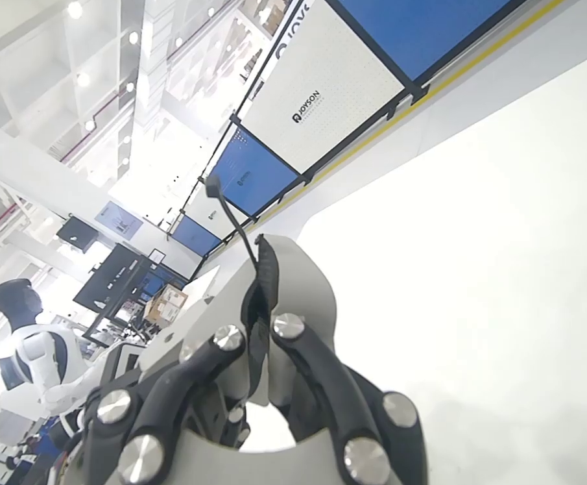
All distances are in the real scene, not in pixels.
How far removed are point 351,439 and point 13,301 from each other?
6.333ft

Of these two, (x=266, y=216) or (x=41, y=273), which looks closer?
(x=266, y=216)

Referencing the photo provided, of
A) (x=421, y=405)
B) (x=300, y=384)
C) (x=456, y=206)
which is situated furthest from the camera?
(x=456, y=206)

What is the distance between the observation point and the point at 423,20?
2.002 metres

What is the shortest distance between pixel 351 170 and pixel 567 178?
225.7 cm

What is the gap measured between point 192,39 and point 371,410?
7050 mm

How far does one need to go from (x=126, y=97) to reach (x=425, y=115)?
5433 mm

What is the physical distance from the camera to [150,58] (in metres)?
4.953

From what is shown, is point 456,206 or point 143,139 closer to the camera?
point 456,206

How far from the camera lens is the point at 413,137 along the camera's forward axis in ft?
6.678

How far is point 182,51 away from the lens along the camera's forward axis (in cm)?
558.6

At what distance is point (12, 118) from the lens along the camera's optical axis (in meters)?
3.611

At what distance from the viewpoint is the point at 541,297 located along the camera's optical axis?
249 mm

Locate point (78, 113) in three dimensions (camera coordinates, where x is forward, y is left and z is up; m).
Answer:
(4.554, 3.492, 2.079)

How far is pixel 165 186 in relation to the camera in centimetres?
557.1

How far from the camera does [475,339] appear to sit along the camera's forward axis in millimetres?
264

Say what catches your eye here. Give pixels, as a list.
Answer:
- zip tie (235, 222)

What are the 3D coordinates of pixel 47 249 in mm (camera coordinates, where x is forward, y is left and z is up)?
(4596, 4229, -127)
